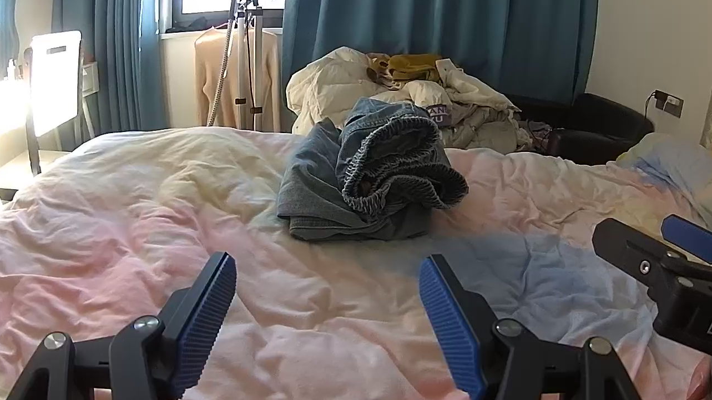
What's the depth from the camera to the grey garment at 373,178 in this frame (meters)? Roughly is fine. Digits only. 0.41
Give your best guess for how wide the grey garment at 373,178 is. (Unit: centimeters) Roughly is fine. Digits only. 21
